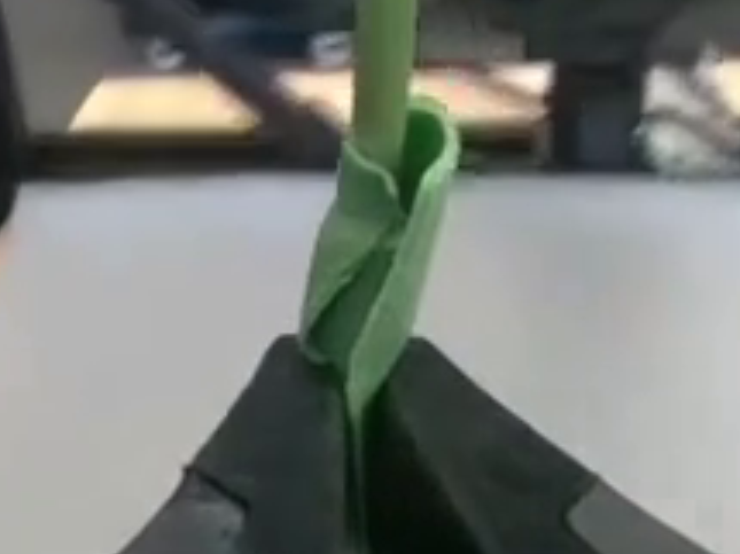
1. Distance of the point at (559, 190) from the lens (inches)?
~25.3 in.
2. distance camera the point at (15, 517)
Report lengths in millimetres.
~468 mm.
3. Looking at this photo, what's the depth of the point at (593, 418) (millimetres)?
~496 mm.
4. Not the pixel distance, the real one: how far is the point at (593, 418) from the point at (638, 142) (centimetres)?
~20.6 cm.
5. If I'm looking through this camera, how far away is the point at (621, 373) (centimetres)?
~51.9 cm.
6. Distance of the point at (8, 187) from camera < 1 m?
Yes.
